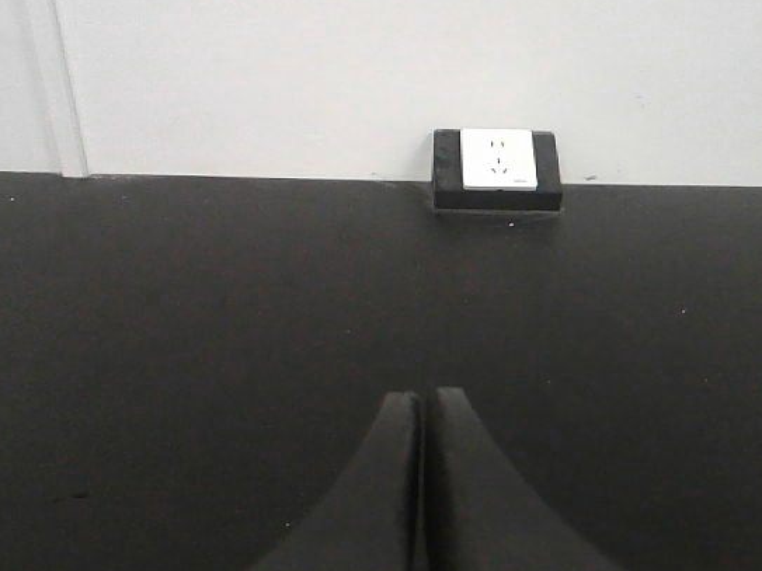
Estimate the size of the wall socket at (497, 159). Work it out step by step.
True size ≈ 8.4 cm
Edges: (462, 159), (533, 159)
Size in pixels = 533 - 462 = 71 px
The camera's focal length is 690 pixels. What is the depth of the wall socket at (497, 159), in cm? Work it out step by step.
Distance = focal length · true size / size in pixels = 690 · 8.4 / 71 = 81.6 cm
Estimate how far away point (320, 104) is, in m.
0.821
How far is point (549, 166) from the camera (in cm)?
80.4
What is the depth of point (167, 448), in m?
0.436
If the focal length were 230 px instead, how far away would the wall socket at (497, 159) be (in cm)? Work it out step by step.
Distance = focal length · true size / size in pixels = 230 · 8.4 / 71 = 27.2 cm
